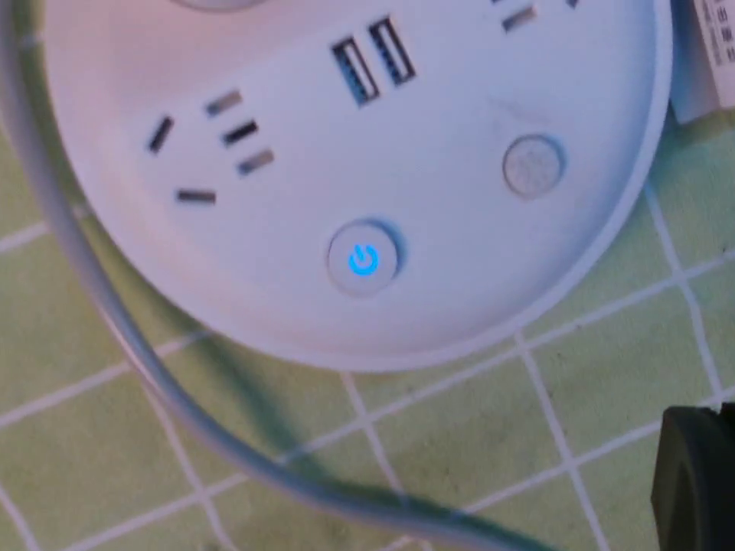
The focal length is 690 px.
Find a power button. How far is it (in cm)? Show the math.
Position in the image: (361, 261)
Edges: (362, 222), (362, 296)
Size in pixels = 296 − 222 = 74 px
True size ≈ 1.7 cm
Distance from the camera = focal length × true size / size in pixels = 690 × 1.7 / 74 = 15.9 cm
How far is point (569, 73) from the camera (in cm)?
15.9
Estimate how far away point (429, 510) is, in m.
0.20
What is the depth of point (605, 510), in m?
0.21
